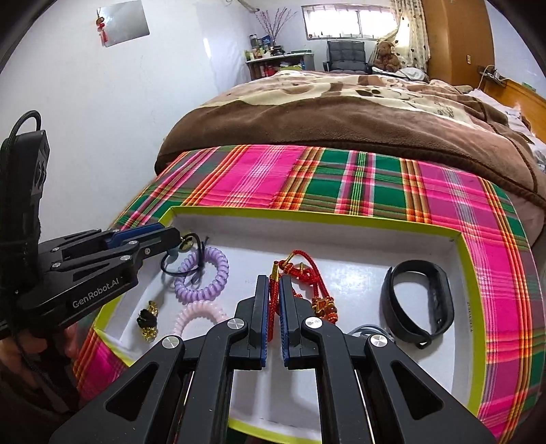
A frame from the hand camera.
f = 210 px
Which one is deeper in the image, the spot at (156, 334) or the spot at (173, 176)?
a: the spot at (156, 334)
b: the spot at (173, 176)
b

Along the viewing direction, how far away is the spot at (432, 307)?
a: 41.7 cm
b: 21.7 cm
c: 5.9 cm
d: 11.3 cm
d

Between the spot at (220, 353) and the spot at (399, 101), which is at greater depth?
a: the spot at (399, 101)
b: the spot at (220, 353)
a

